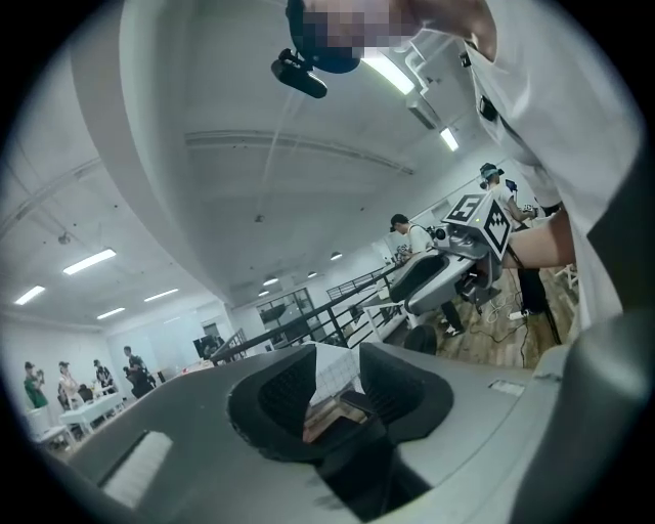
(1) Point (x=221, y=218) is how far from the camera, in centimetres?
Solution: Approximately 276.7 cm.
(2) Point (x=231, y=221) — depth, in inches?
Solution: Depth: 118.2 in.
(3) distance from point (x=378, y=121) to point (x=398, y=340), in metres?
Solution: The distance is about 3.671 m.
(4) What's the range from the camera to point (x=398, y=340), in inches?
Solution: Roughly 84.4 in.
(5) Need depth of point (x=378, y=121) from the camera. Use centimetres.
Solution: Roughly 207.0 cm from the viewpoint.
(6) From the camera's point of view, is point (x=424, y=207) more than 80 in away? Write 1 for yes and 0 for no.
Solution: 1
